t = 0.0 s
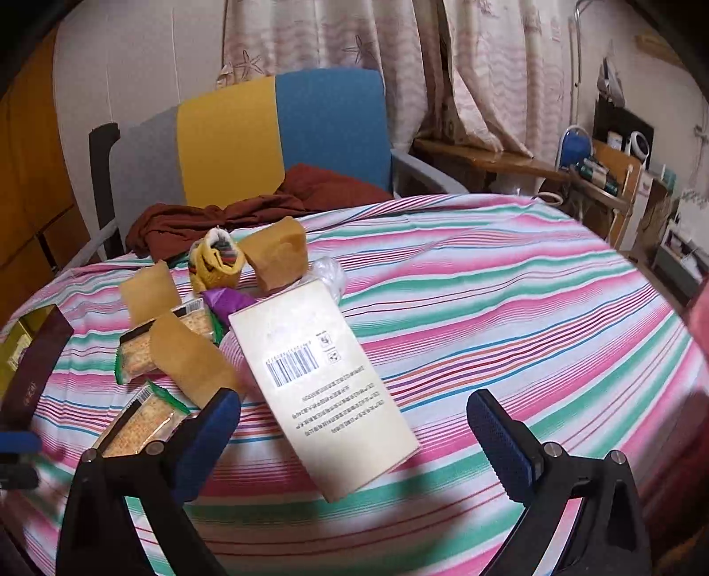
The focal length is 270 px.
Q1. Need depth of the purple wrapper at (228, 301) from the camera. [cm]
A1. roughly 20.4 centimeters

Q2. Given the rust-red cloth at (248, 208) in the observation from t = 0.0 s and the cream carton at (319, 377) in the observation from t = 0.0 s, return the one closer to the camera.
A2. the cream carton

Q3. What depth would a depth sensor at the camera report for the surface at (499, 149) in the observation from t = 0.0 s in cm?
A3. roughly 85.9 centimeters

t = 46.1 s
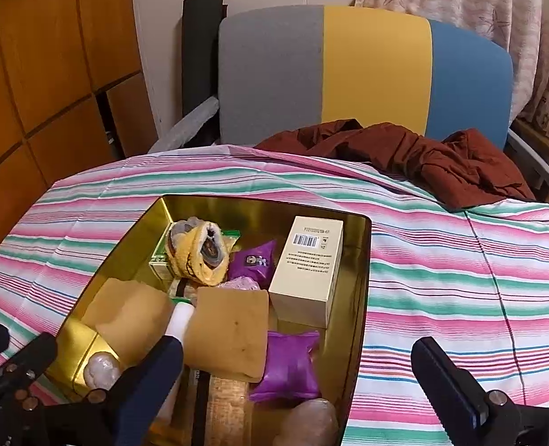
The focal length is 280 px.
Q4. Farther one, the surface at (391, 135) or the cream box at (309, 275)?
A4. the surface at (391, 135)

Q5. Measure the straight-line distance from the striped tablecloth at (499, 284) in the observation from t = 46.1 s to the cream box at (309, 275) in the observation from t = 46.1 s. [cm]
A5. roughly 25.3 centimeters

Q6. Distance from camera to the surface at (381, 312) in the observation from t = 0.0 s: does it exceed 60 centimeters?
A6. no

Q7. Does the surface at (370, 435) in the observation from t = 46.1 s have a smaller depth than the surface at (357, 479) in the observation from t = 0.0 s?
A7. no

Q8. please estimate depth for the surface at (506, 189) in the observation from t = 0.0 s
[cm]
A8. roughly 77.8 centimeters

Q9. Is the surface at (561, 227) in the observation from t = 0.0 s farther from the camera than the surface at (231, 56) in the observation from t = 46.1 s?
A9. no

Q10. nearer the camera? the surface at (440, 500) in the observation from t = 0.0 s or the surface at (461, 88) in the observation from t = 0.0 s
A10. the surface at (440, 500) in the observation from t = 0.0 s

